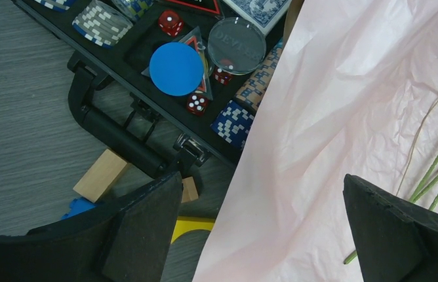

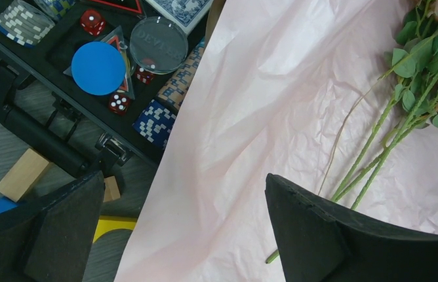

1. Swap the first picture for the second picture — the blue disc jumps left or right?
left
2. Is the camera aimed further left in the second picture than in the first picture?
no
